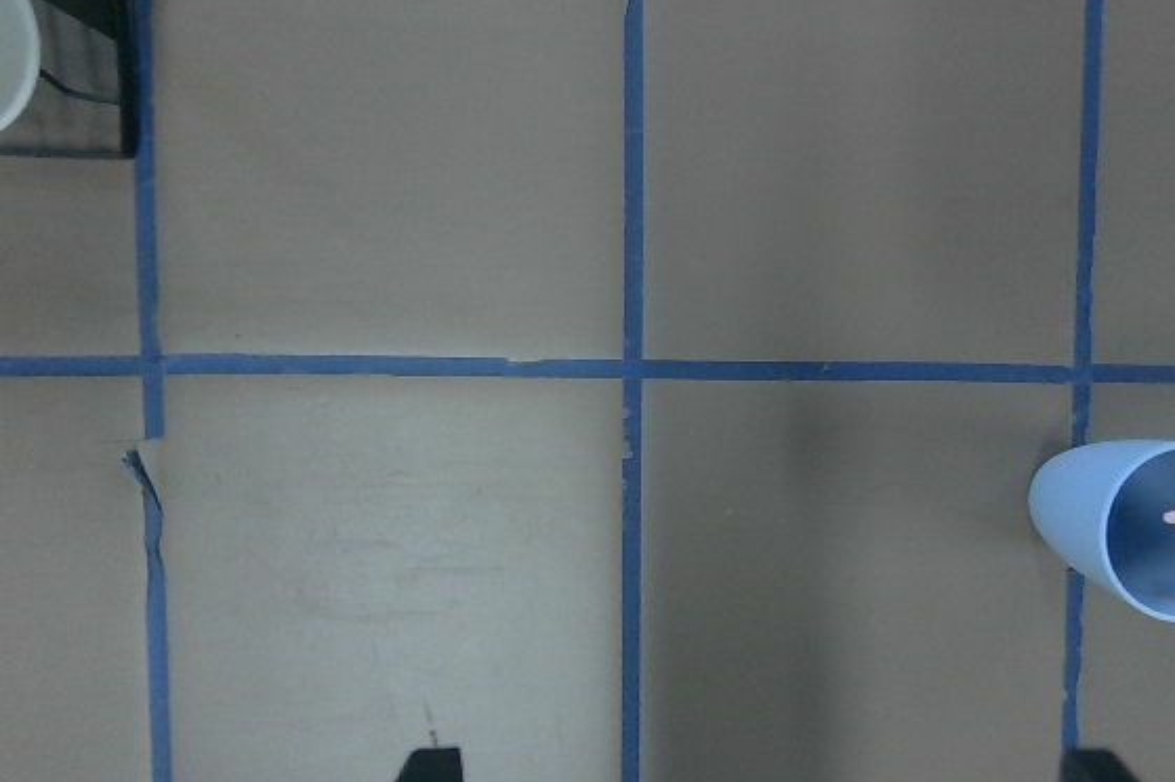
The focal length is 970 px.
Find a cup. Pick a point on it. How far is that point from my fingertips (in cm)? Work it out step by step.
Where the fingertips would meet: at (753, 771), depth ≈ 16.0 cm
Cup: at (1100, 497), depth ≈ 43.5 cm
Ahead = object depth - fingertip depth = 43.5 - 16.0 = 27.5 cm
Right of the fingertips ≈ 17.6 cm
Down from the fingertips ≈ -2.4 cm
Distance = √(ahead² + right² + down²) = √(27.5² + 17.6² + (-2.4)²) = 32.7 cm
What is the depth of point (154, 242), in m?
0.484
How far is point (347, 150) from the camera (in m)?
0.489
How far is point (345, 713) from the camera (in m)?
0.507
